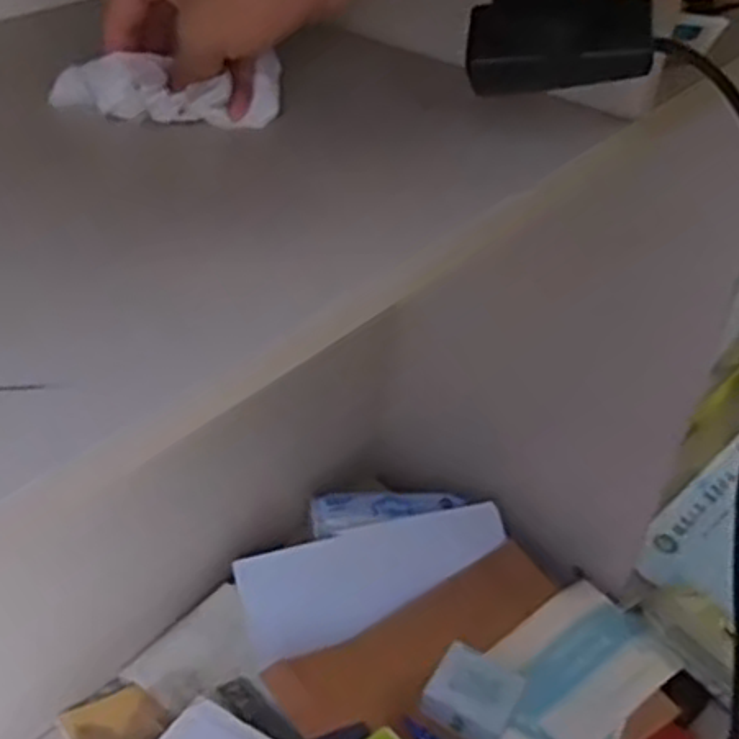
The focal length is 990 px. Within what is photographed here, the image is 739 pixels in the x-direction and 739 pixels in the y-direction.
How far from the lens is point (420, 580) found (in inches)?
41.27

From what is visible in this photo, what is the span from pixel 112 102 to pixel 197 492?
605 mm

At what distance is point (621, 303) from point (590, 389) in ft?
0.405

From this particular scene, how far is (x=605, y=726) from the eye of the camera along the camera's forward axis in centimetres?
93.7

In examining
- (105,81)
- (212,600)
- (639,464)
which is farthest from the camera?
(639,464)

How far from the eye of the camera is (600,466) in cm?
135.2

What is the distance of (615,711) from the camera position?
94.9cm

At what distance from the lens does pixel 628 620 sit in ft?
3.384

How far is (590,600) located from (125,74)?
79.1cm

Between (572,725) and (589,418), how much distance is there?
0.501 metres

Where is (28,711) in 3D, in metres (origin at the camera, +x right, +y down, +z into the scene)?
(-0.313, 0.314, 0.880)

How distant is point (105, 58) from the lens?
0.432m

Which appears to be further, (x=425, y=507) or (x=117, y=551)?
(x=425, y=507)

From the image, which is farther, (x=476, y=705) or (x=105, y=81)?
(x=476, y=705)

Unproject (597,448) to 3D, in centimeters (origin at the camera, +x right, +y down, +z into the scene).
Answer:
(29.9, 10.5, 135.1)

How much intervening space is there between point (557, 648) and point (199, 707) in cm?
37.6

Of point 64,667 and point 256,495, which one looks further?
point 256,495

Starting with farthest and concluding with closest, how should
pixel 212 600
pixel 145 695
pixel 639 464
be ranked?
1. pixel 639 464
2. pixel 212 600
3. pixel 145 695

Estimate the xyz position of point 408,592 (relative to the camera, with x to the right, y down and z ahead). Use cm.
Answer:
(3.9, 23.3, 104.3)

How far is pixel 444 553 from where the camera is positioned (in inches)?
41.62

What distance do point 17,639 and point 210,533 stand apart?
0.216 m

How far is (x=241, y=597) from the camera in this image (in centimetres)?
100.5

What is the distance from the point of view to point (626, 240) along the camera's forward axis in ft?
4.119
